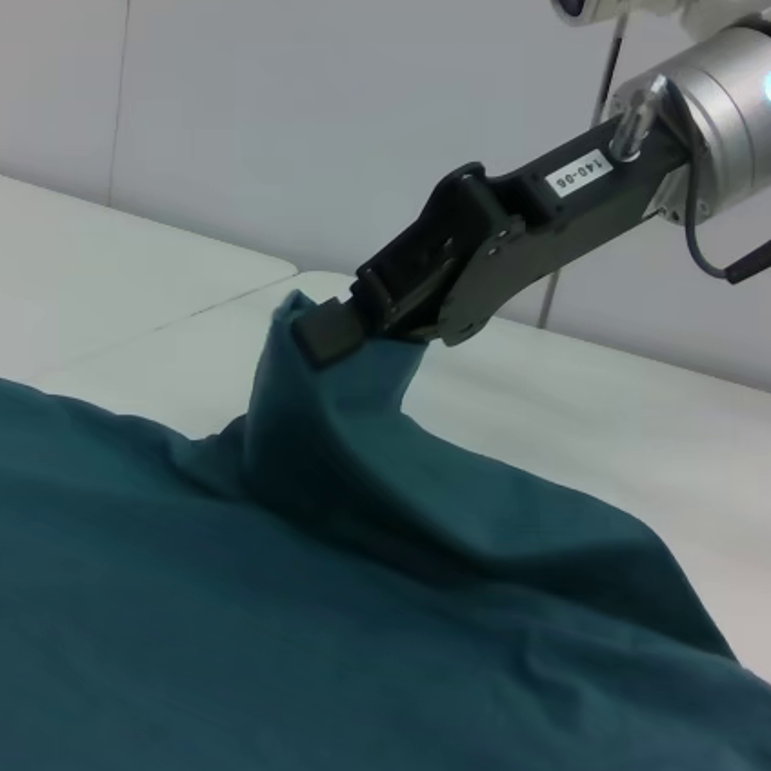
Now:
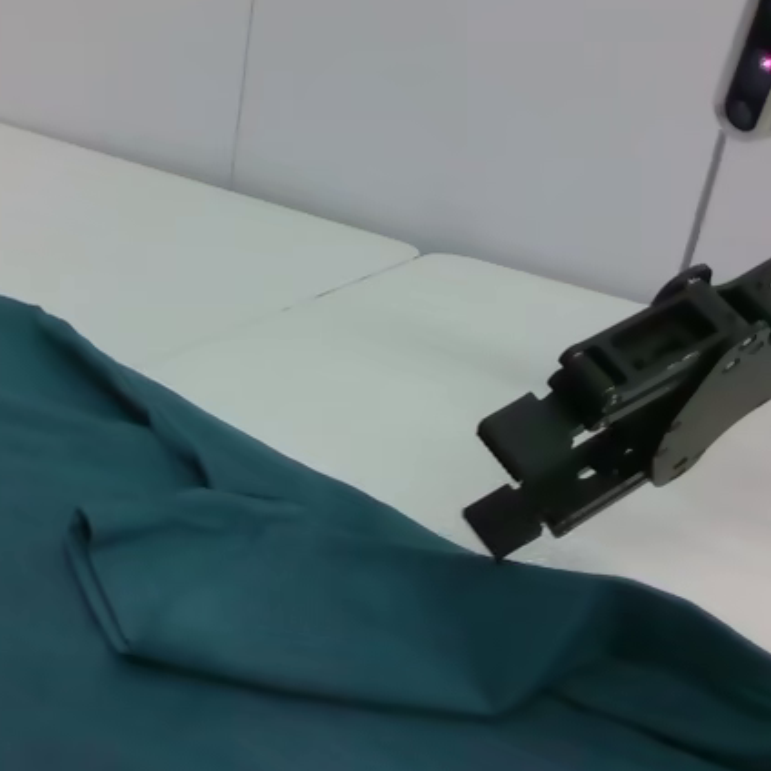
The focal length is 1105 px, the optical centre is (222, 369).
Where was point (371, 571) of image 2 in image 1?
[232, 601]
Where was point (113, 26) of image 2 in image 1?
out of view
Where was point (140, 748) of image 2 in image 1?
out of view
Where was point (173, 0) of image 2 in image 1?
[47, 13]
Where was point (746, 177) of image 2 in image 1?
hidden
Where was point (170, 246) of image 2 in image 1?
[42, 264]
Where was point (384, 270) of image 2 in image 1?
[262, 287]
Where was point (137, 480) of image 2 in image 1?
out of view
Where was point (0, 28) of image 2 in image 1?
out of view
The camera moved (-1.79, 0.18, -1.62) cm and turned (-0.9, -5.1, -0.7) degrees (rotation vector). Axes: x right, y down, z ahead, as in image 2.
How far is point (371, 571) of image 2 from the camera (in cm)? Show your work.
Match in image 1: (232, 601)
Lens distortion: small
With the camera's turn undone = (232, 601) rotated by (0.9, 5.1, 0.7) degrees = (328, 585)
Shift in x = 328 − 371 = -43 px
Pixels from centre = 328 − 222 = 106 px
Depth = (focal length × move right − pixels from centre × move ahead) / shift = (1105 × (-1.79) − 106 × (-1.62)) / (-43) = (-1977.95 − (-171.72)) / (-43) = -1806.23 / (-43) = 42.0 cm
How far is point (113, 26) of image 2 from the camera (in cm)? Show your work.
Match in image 1: out of view, so can't triangulate
Depth ≈ 101.8 cm
